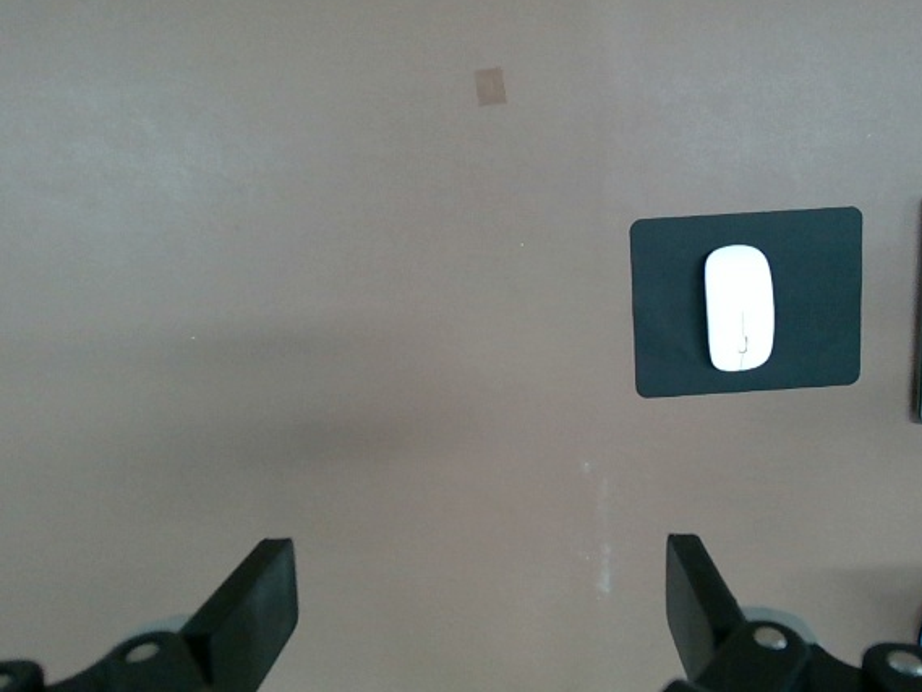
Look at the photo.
What's the lateral misalignment of the mouse relative to the jaws, in metres? Reply in plain English.
Answer: It's 0.197 m to the right.
Robot self-check: advance 0.9 m in gripper direction; still short of the mouse? Write 1 for yes and 0 for no.
Answer: 0
Figure out if the end effector must move up or down in its own image frame to point at the mouse. Reply in plain English.
Answer: I'd say up.
